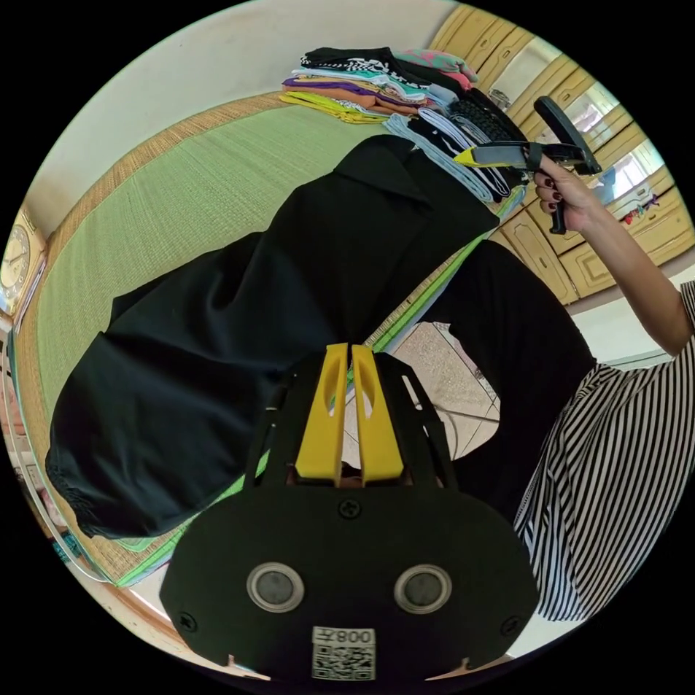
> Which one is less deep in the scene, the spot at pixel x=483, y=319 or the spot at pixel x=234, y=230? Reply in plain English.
Of the spot at pixel x=483, y=319 and the spot at pixel x=234, y=230, the camera is closer to the spot at pixel x=234, y=230.
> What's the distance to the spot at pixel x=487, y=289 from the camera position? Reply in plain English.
In this image, the depth of the spot at pixel x=487, y=289 is roughly 32.3 cm.
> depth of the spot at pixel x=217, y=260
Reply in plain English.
The camera sees the spot at pixel x=217, y=260 at a depth of 22.2 cm.
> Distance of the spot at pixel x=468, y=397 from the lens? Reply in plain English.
The estimated depth of the spot at pixel x=468, y=397 from the camera is 99.5 cm.
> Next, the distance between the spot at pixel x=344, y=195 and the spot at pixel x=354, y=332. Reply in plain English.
Going straight from the spot at pixel x=344, y=195 to the spot at pixel x=354, y=332 covers 23.9 cm.
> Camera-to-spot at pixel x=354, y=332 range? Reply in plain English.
From where the picture was taken, the spot at pixel x=354, y=332 is about 24.9 cm away.
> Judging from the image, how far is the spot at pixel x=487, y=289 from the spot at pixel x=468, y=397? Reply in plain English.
Taking depth into account, the spot at pixel x=487, y=289 and the spot at pixel x=468, y=397 are 87.1 cm apart.
